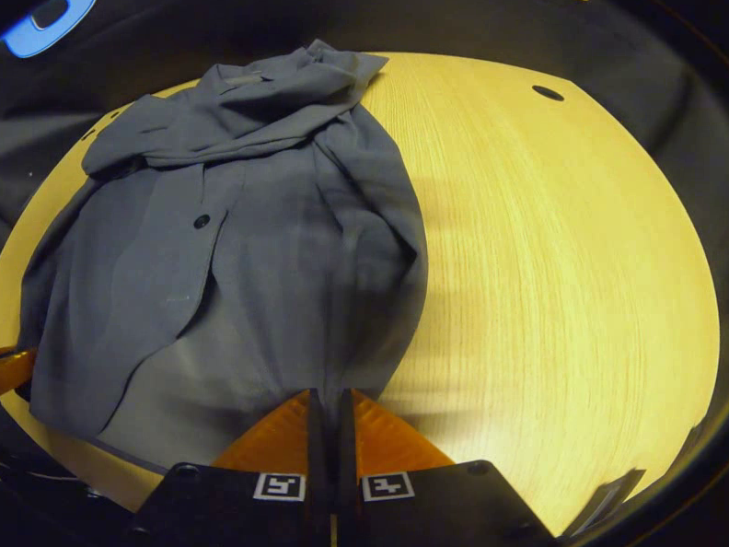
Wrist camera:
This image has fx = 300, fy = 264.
Looking through the camera, pixel (394, 355) is about 16 cm away.
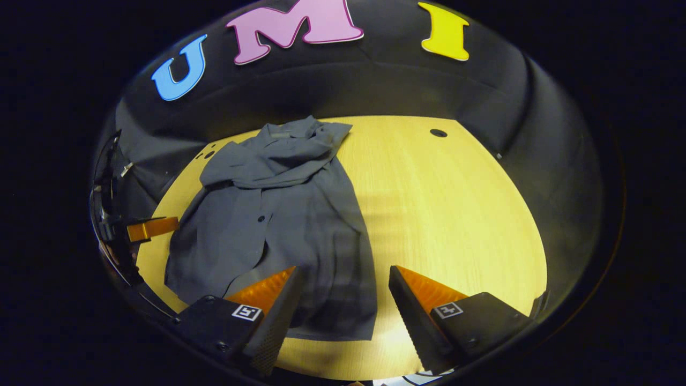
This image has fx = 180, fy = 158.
Looking through the camera, pixel (255, 184) is about 33 cm away.
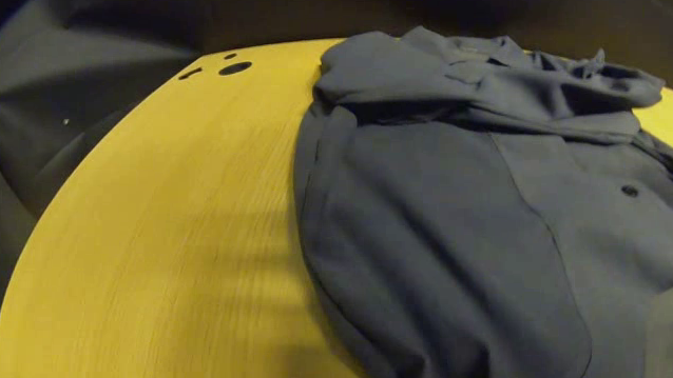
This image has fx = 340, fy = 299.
Looking through the camera, pixel (191, 95) is about 46 cm away.
